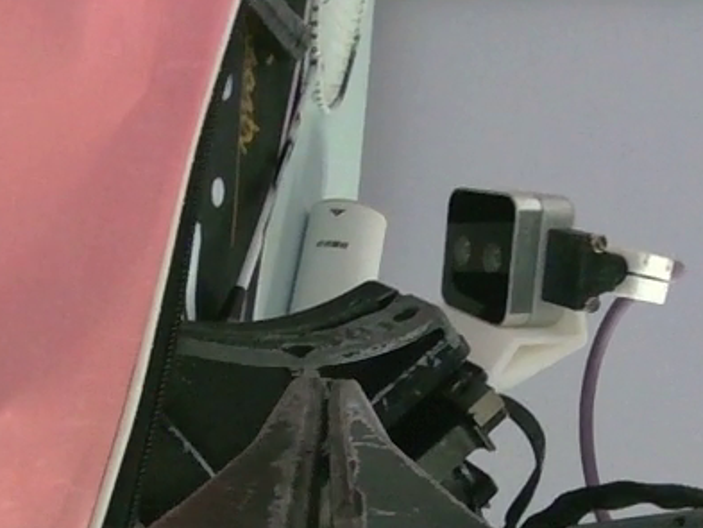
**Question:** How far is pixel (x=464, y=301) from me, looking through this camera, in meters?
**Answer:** 0.257

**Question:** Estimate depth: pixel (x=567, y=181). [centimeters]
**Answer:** 83.9

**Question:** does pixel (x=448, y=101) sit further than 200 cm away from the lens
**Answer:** nope

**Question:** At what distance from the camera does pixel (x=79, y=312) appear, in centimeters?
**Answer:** 18.9

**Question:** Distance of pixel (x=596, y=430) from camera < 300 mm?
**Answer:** nope

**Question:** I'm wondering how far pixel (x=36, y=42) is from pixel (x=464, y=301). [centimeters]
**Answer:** 15.0

